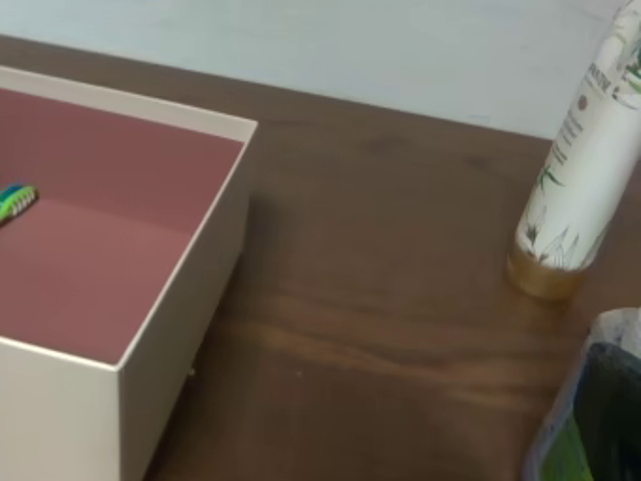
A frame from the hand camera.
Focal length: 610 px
With x increasing rightward, is the step dx from the image centre to the tube positive?
A: no
B: yes
-> B
Would telling the robot to swing its gripper rightward in the camera frame send it toward it or away from it, with respect to the tube?
A: away from it
B: toward it
-> B
